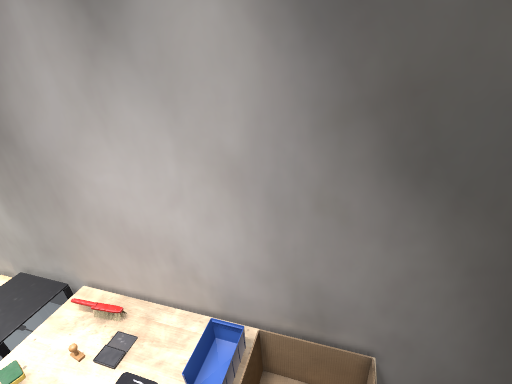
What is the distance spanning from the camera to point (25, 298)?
4.984 feet

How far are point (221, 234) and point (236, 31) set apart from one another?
675 millimetres

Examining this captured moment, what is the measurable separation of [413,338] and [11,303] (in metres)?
1.94

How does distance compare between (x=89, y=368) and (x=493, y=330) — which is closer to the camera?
(x=493, y=330)

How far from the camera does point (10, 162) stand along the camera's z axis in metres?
1.26

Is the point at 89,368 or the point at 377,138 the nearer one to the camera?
the point at 377,138

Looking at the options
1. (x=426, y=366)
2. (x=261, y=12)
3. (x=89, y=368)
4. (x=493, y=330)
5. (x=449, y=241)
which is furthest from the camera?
(x=89, y=368)

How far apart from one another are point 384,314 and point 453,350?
261 mm

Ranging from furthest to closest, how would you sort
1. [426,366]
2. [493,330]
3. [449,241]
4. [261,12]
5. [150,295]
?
[150,295] → [426,366] → [493,330] → [449,241] → [261,12]

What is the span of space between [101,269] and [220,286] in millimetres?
684

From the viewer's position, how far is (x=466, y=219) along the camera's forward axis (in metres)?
0.76

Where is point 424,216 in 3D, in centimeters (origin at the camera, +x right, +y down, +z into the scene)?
(47.5, 6.9, 78.9)

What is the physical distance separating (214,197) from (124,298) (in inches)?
34.63

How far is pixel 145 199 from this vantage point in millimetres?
1103

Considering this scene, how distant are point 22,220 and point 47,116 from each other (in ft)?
2.40

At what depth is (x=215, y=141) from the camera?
2.898ft

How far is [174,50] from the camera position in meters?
0.79

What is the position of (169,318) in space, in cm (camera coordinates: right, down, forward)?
(-40.8, 59.7, 132.1)

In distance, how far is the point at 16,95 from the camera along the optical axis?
1.05m

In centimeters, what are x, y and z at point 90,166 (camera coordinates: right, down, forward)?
(-65.7, -10.1, 111.1)

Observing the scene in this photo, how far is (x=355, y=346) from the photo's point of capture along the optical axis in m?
1.12

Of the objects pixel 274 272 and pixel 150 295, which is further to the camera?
pixel 150 295

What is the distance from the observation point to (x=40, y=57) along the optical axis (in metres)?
0.94
